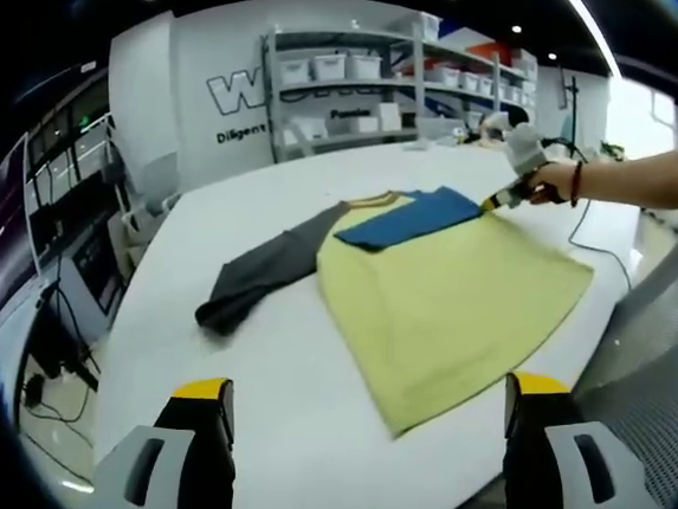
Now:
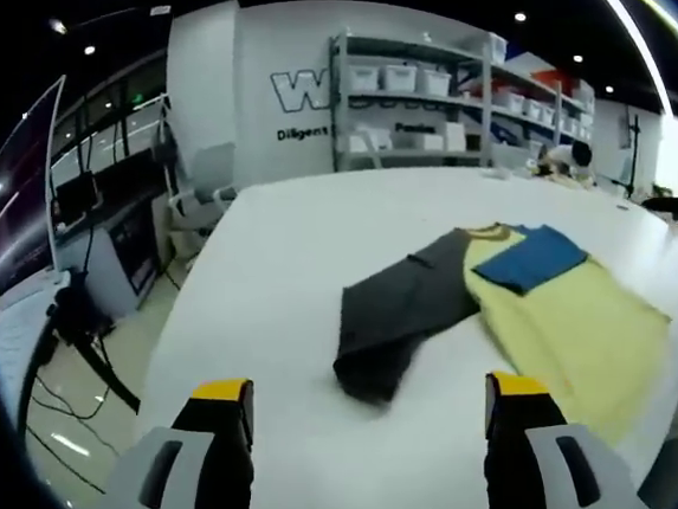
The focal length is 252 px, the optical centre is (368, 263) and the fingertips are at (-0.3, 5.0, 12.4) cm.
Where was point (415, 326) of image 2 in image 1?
[258, 283]
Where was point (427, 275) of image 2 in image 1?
[293, 244]
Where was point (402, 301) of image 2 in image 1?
[260, 267]
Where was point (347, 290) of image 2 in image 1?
[225, 265]
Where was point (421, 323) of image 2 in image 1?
[265, 281]
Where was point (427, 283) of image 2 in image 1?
[290, 251]
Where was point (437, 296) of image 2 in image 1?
[293, 260]
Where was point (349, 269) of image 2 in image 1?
[242, 247]
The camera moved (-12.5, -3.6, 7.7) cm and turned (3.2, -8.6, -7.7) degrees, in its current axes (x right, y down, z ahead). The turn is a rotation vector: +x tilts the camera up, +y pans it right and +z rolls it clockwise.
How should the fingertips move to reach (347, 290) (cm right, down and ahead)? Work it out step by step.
Match in image 1: (225, 265)
Lens distortion: too large to triangulate
Depth ≈ 31.1 cm
Right of the camera = (x − centre x) × depth ÷ focal length = (347 − 368) × 31.1 ÷ 252 = -2.6 cm
Down from the camera = (y − centre y) × depth ÷ focal length = (290 − 263) × 31.1 ÷ 252 = 3.3 cm
From the fingertips = (right, down, depth) − fingertips = (-2.6, 3.3, 31.1) − (-0.3, 5.0, 12.4) = (-2.3, -1.7, 18.7) cm
Between the fingers? no
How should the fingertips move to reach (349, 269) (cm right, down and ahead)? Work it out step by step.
Match in image 1: (242, 247)
Lens distortion: too large to triangulate
Depth ≈ 36.5 cm
Right of the camera = (x − centre x) × depth ÷ focal length = (349 − 368) × 36.5 ÷ 252 = -2.8 cm
Down from the camera = (y − centre y) × depth ÷ focal length = (269 − 263) × 36.5 ÷ 252 = 0.9 cm
From the fingertips = (right, down, depth) − fingertips = (-2.8, 0.9, 36.5) − (-0.3, 5.0, 12.4) = (-2.5, -4.1, 24.1) cm
Between the fingers? no
